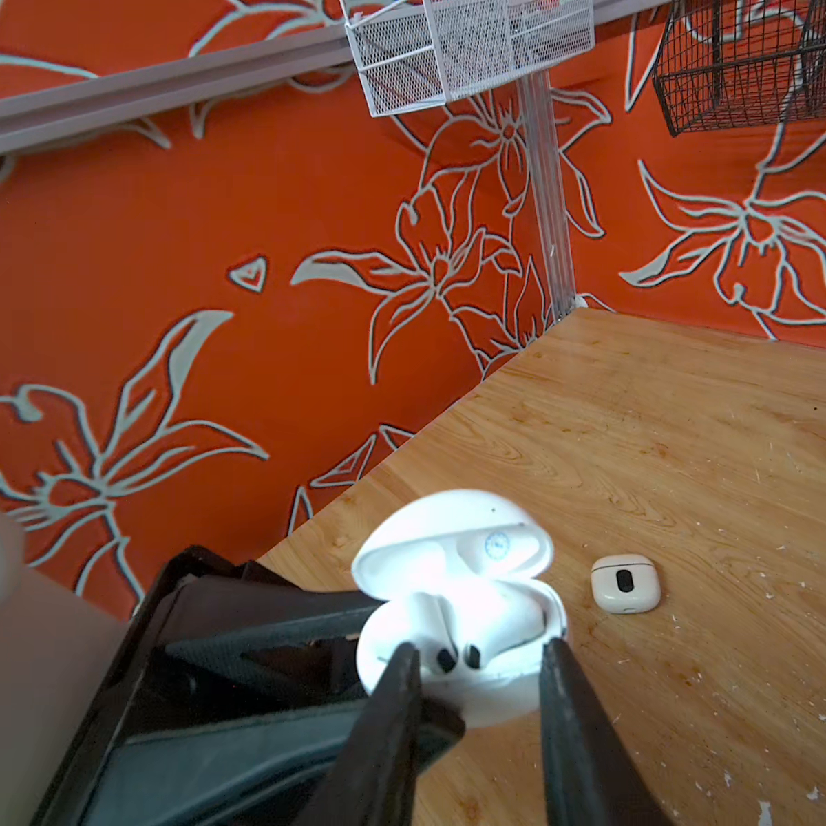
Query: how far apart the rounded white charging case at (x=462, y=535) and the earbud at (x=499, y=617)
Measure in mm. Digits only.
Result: 18
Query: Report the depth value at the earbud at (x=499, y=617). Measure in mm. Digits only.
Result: 99
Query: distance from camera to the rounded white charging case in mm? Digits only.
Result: 106
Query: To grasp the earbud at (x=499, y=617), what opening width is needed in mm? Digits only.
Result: 18
